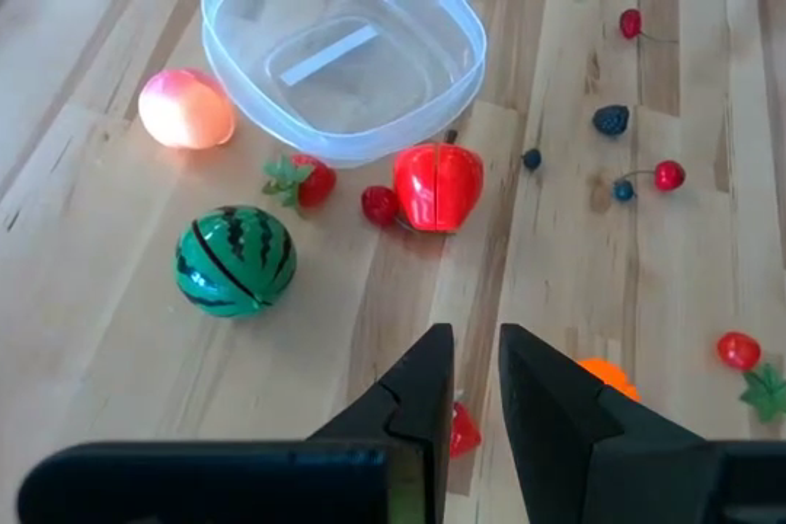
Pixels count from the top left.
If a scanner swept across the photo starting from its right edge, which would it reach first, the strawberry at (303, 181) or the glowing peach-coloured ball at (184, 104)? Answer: the strawberry
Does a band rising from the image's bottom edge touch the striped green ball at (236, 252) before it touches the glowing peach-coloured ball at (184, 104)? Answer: yes
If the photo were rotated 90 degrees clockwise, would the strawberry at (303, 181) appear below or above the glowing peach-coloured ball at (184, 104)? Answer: below
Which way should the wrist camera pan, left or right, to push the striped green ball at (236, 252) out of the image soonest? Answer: right
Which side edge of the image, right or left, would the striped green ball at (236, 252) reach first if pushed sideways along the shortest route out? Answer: left
